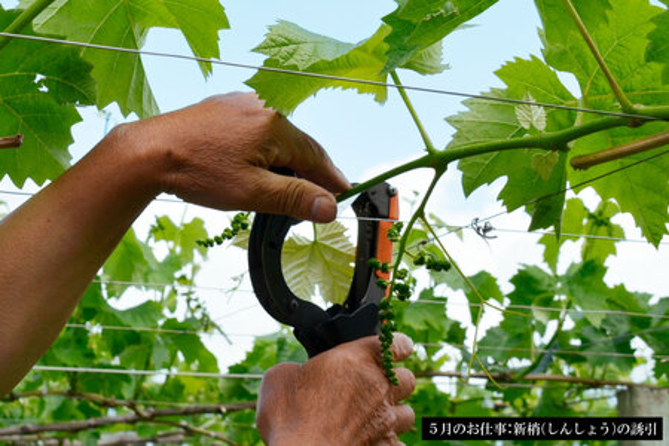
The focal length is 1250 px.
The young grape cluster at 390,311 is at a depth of 90.1 centimeters.
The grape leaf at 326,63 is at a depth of 96.1 centimeters.
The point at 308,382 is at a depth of 96.0 centimeters.
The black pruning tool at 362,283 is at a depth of 102.0 centimeters.
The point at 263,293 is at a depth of 95.2 centimeters.
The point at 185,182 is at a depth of 85.9 centimeters.
